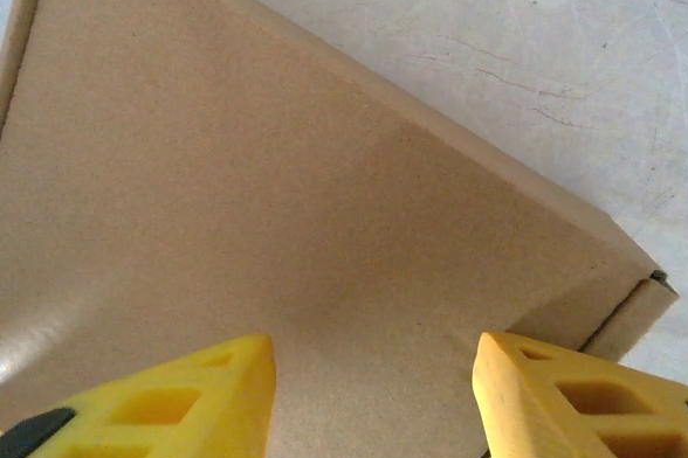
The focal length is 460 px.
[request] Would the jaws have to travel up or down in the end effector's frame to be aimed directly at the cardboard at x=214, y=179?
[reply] up
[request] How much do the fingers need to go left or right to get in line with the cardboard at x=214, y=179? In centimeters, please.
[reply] left by 3.8
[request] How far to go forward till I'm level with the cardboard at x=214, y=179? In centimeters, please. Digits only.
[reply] 3.1
